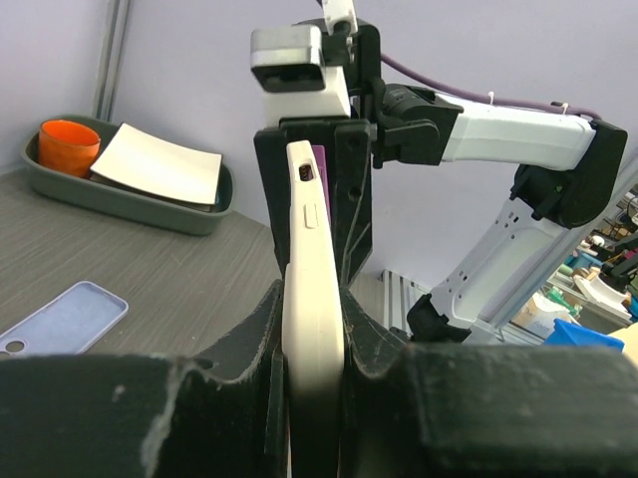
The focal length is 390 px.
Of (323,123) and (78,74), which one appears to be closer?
(323,123)

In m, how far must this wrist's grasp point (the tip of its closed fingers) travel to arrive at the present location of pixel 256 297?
0.527

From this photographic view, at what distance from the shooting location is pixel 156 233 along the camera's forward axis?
0.682 m

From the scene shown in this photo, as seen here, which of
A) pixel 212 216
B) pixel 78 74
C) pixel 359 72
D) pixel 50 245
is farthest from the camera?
pixel 78 74

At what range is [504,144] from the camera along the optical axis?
1.296 feet

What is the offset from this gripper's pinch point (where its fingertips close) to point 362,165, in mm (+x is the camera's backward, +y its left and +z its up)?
(-106, -31, 67)

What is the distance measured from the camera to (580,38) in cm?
66.6

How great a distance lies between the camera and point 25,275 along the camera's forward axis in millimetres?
499

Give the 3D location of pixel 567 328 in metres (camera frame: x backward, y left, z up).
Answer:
(-0.818, -0.523, -0.184)

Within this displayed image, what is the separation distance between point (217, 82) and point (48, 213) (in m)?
0.408

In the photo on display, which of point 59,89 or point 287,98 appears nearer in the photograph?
point 287,98

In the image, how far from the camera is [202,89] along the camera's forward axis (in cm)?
81.5

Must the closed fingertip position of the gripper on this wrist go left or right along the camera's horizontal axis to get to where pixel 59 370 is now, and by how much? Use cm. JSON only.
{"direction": "left", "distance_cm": 1.9}

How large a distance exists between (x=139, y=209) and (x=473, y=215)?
66.3 centimetres

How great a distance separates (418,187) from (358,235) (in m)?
0.588

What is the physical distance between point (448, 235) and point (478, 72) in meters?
0.340

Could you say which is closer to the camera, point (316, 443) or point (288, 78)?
point (316, 443)

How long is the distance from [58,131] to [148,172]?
0.154 meters

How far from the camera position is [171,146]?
32.48 inches

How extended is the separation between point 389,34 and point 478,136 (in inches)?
16.96

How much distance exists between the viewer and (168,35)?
30.54 inches

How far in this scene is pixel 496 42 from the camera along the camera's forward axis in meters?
0.688

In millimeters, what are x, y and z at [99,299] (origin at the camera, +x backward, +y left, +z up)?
(-515, 293, -77)

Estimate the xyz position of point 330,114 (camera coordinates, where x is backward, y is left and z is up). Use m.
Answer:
(-0.263, -0.007, 0.086)

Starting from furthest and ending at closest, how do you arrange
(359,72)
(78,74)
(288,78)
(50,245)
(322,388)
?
(78,74), (50,245), (359,72), (288,78), (322,388)

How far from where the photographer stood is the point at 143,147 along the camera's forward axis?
77.4 centimetres

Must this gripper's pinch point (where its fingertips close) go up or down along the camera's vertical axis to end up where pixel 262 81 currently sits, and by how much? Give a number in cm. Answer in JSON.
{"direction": "up", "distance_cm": 11.9}
